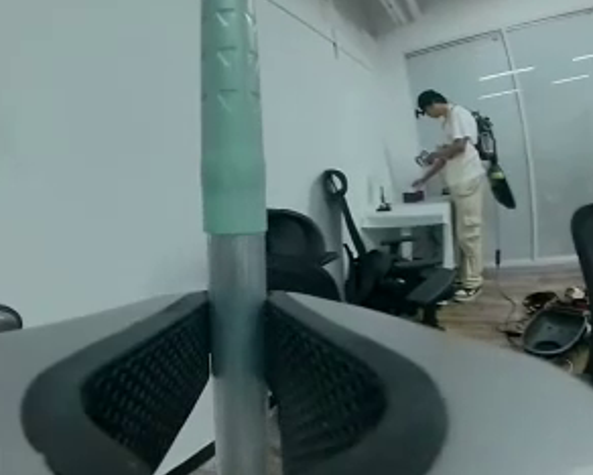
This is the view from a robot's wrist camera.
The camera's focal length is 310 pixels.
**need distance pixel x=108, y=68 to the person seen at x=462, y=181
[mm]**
I get 2659 mm.

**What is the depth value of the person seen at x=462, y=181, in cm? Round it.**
It's 249 cm away.

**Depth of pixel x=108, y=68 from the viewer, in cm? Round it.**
It's roughly 75 cm from the lens.

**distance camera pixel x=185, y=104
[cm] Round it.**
Close to 102 cm.

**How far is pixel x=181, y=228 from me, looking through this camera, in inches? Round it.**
It's 42 in away.

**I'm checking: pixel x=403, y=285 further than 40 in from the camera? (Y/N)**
Y

